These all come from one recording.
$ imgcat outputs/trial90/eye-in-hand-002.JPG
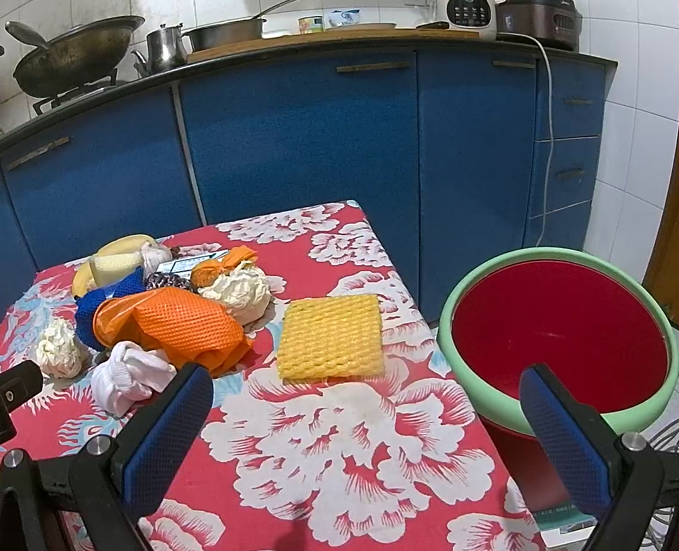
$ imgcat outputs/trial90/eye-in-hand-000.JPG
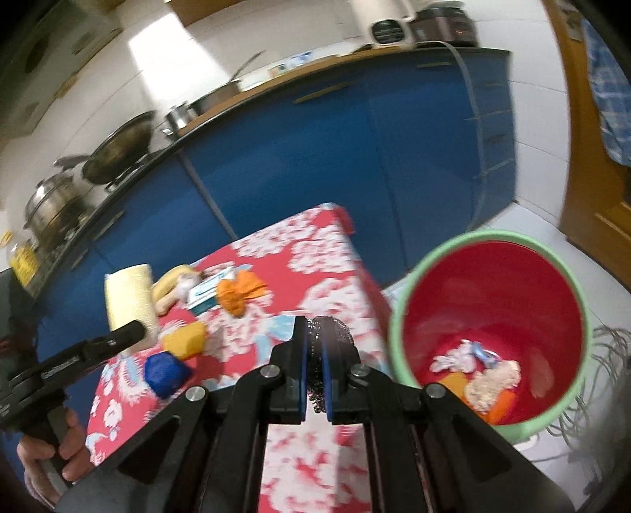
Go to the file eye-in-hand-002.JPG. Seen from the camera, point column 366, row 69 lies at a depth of 23.8 in.
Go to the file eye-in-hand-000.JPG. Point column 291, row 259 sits 14.1 in from the camera.
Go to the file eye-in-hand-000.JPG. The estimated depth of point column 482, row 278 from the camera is 11.4 in.
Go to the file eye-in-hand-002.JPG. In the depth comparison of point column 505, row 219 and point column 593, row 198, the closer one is point column 505, row 219.
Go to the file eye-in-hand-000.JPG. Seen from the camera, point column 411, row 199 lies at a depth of 28.5 in.
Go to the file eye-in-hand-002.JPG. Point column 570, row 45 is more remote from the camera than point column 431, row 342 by 22.6 in.
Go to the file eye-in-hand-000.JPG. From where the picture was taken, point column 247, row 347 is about 10.4 in away.
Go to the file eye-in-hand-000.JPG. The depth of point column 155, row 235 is 21.6 in.
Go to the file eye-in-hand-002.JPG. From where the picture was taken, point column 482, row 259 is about 38.6 in away.
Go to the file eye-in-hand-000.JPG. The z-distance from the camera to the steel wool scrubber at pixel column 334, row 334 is 3.8 in.
